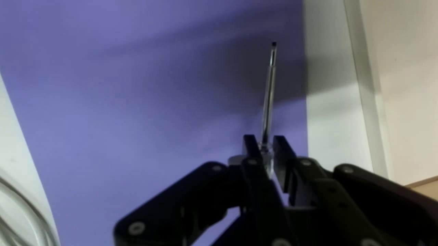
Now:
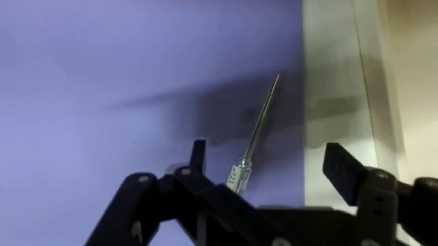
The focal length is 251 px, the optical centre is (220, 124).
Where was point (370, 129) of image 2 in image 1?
[355, 75]
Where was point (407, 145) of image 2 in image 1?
[384, 86]
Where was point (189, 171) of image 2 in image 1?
on the gripper
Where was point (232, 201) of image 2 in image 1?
on the gripper
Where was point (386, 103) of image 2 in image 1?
[367, 53]
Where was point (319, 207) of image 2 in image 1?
on the gripper
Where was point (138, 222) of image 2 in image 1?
on the gripper
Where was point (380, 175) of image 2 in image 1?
on the gripper
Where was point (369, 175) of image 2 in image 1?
on the gripper
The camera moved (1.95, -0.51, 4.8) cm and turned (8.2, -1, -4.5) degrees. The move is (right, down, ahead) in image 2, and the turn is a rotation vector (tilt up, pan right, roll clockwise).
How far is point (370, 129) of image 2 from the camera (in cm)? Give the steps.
Same point in image 1: (355, 75)
Lens distortion: small
Without the rotation = (355, 75) rotated by (-8.2, 1, 4.5) degrees = (361, 122)
Disparity in x = 361 - 370 = -9 px, too small to triangulate
Estimated depth ~ 18.9 cm
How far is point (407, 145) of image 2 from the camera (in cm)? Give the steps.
Same point in image 1: (384, 86)
Lens distortion: small
Without the rotation = (384, 86) rotated by (-8.2, 1, 4.5) degrees = (390, 135)
Disparity in x = 390 - 407 = -17 px
Pixels from centre = 390 - 220 = 170 px
Depth = (focal length * move right - pixels from centre * move ahead) / disparity = (251 * 1.95 - 170 * 4.8) / (-17) = (489.45 - 816) / (-17) = -326.55 / (-17) = 19.2 cm
